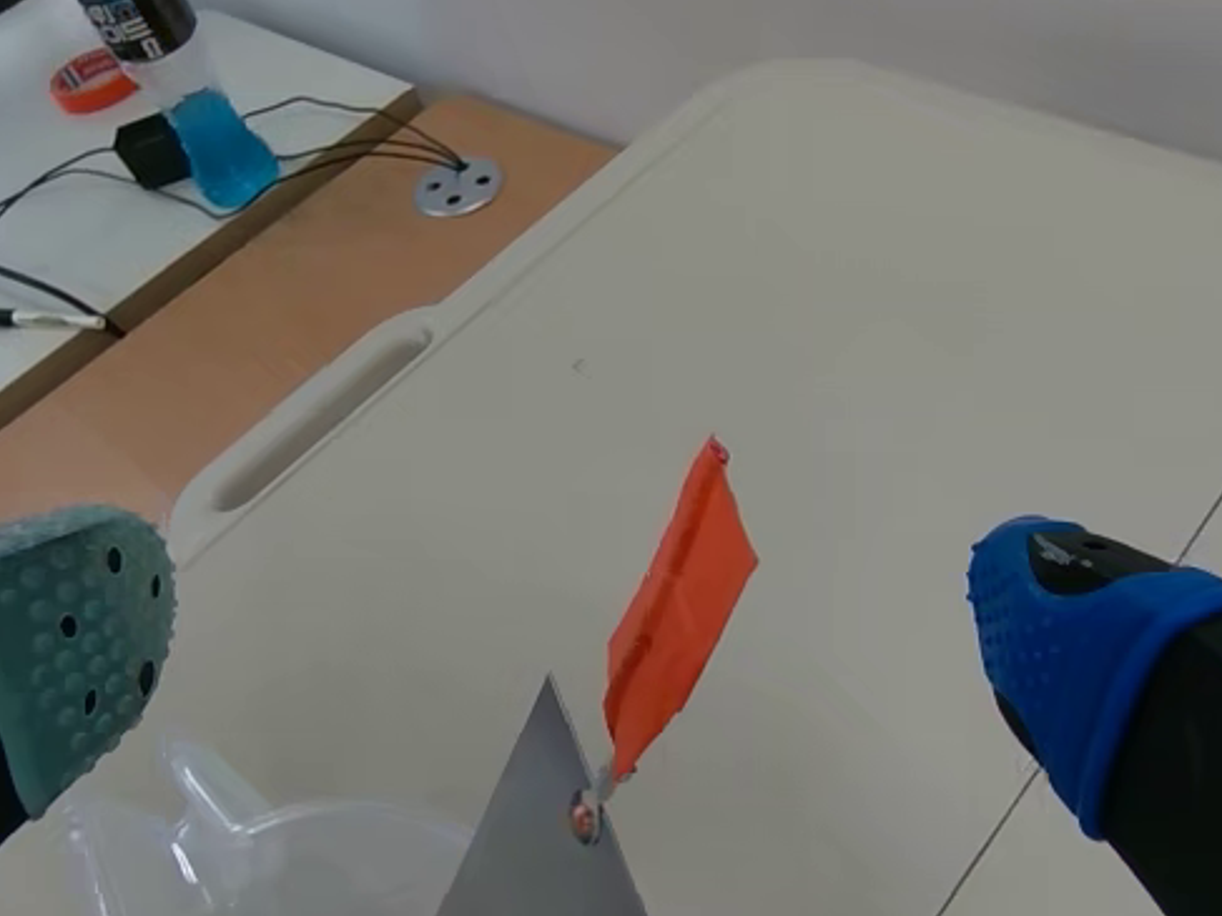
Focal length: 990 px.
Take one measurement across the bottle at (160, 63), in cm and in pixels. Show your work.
True size ≈ 5.8 cm
Edges: (136, 79), (200, 39)
Apparent size = √((200 − 136)² + (79 − 39)²) = 75 px
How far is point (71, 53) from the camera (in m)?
1.05
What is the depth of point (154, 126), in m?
0.84
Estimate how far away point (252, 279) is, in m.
0.78
